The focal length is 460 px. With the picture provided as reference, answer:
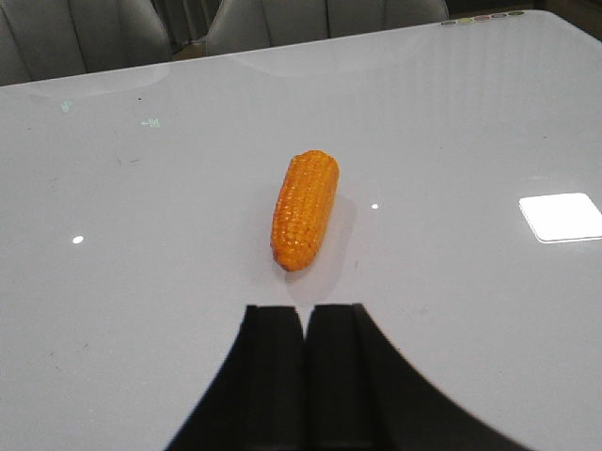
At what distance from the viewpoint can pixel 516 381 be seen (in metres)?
0.262

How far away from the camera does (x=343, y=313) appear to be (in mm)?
108

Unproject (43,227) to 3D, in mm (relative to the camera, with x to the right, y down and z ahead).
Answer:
(-248, 13, 456)

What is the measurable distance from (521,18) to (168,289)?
727 millimetres

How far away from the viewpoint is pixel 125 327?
0.337 metres

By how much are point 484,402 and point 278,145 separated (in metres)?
0.352

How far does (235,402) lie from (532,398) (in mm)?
232

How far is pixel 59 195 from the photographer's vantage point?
0.505 m

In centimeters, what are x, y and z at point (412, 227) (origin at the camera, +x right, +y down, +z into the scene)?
(9.4, 1.1, 38.0)

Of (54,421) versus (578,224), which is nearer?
(54,421)

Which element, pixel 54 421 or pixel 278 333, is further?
pixel 54 421

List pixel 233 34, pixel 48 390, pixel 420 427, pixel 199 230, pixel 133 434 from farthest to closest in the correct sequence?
pixel 233 34 > pixel 199 230 > pixel 48 390 > pixel 133 434 > pixel 420 427

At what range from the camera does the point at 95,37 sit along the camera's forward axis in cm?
113.1

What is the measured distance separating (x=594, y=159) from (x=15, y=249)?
0.534m

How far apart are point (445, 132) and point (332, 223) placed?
18.6 cm

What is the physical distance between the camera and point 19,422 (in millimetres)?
287

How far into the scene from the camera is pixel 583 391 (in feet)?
0.827

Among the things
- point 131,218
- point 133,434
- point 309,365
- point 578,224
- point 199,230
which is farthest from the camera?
point 131,218

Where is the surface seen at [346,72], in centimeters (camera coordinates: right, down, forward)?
(7.1, -20.9, 68.3)

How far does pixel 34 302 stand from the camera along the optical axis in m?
0.372

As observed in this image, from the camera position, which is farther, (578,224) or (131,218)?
(131,218)

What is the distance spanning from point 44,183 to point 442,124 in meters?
0.454

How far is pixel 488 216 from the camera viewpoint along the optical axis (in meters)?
0.378
